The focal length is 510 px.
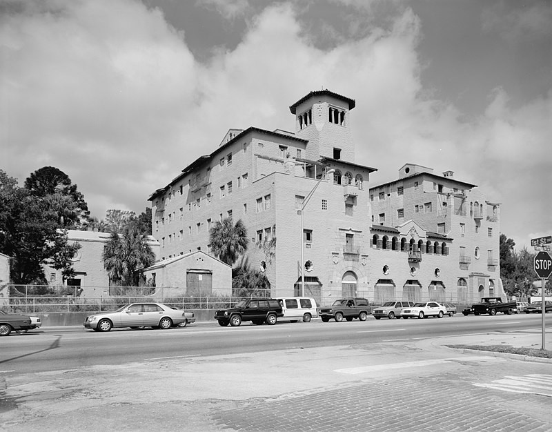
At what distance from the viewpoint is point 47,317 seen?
31.5m

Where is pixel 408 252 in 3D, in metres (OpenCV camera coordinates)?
(16.68, 4.57, 63.78)

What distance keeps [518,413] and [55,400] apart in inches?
300

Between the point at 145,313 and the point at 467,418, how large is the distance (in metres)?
21.3

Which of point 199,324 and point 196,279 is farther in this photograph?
point 196,279

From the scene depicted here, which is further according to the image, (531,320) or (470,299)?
(470,299)

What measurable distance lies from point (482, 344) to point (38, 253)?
41.0 meters

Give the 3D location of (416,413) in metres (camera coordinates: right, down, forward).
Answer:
(2.22, 3.12, 8.00)

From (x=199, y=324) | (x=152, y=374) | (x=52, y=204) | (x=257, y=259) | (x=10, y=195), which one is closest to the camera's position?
(x=152, y=374)

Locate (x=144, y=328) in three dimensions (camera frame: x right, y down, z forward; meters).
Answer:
(-7.24, 6.18, 27.84)

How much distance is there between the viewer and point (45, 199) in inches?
2370

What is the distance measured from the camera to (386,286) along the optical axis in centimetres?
6094

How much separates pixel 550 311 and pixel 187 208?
1933 inches

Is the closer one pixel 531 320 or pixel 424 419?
pixel 424 419

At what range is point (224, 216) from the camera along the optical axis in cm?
6081

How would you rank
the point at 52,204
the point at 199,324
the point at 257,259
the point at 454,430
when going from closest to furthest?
1. the point at 454,430
2. the point at 199,324
3. the point at 257,259
4. the point at 52,204

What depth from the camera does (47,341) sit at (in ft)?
64.1

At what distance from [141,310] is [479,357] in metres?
17.3

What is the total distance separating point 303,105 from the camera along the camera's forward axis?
63.6 metres

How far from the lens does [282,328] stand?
1062 inches

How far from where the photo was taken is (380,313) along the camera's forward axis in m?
42.5

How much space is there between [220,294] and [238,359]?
28729 mm

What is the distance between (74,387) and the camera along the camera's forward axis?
9.88m
